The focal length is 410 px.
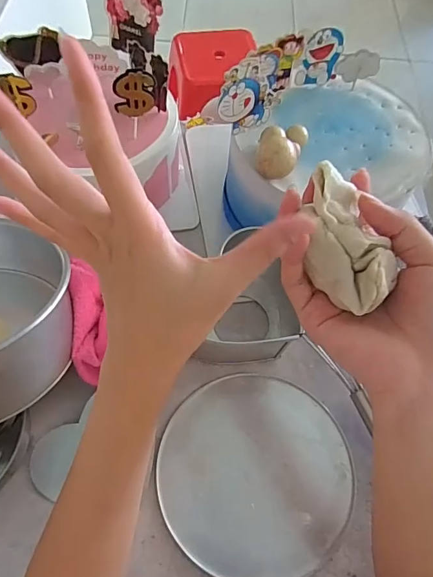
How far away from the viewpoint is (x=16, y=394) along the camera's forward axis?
0.315m

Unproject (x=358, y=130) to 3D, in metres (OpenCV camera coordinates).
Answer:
(0.143, -0.159, 0.427)

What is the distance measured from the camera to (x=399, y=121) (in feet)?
1.422

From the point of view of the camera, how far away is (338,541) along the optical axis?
332 millimetres

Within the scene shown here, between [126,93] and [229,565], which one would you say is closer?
[229,565]

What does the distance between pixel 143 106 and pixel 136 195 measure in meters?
0.251

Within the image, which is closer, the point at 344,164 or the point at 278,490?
the point at 278,490

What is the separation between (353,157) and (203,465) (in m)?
0.324

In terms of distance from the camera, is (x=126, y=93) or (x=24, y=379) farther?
(x=126, y=93)

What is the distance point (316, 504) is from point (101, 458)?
0.699ft

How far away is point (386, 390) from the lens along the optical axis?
0.196 metres

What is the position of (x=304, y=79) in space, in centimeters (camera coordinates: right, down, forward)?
(9.3, -21.9, 44.7)

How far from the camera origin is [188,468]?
356 millimetres

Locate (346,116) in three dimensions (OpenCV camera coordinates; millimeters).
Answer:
(134, -176, 437)

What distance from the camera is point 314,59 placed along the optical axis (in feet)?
1.414

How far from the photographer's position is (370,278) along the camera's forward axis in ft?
0.681

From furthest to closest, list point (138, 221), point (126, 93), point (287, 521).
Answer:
1. point (126, 93)
2. point (287, 521)
3. point (138, 221)

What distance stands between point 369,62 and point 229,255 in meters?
0.350

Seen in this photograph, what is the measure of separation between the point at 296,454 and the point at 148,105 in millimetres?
357

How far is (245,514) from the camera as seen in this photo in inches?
13.56

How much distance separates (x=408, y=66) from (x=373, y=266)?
1585 mm

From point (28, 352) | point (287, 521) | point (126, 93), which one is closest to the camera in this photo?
point (28, 352)

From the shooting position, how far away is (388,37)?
5.137ft
